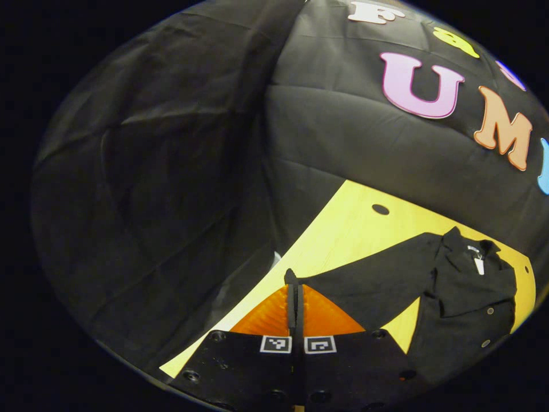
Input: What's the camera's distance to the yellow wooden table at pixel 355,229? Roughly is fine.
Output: 13 in
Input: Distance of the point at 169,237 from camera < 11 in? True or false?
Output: False
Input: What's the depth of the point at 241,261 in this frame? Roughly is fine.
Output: 29 in
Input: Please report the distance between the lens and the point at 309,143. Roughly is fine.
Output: 25 in
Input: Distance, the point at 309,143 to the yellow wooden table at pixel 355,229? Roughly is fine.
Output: 17 in
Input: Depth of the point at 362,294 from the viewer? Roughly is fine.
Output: 8 in
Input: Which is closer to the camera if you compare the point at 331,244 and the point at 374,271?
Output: The point at 374,271
